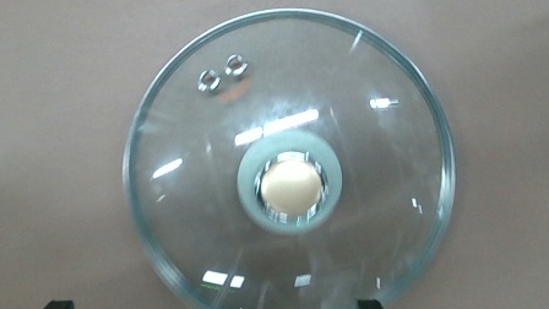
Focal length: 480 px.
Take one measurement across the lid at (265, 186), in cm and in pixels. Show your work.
Actual size: about 24.2 cm
Opposite edges: (152, 259), (427, 84)
Apparent size = sqrt((427 - 152)^2 + (259 - 84)^2) = 326 px
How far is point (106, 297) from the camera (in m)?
0.363
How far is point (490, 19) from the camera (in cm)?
34.4
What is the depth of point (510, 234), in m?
0.352
